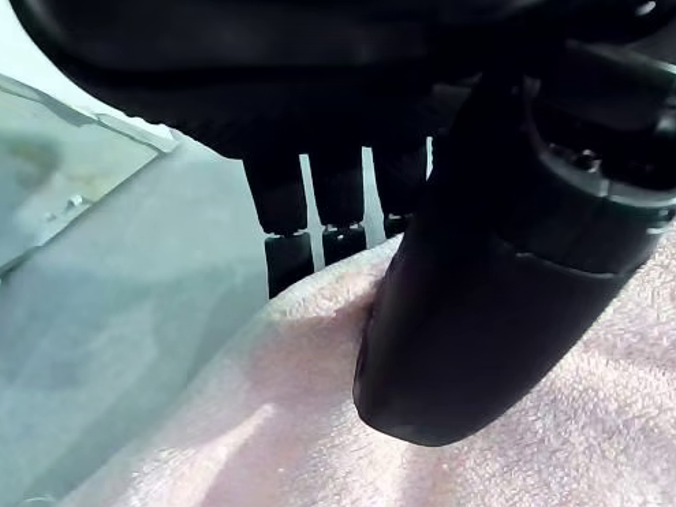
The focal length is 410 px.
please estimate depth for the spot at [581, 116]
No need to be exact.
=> 0.05 meters.
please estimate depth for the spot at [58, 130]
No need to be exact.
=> 0.20 meters.
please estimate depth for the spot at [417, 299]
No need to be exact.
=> 0.06 meters.
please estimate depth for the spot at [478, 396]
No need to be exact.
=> 0.07 meters.
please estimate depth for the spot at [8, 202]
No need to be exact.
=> 0.23 meters.
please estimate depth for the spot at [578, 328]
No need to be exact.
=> 0.06 meters.
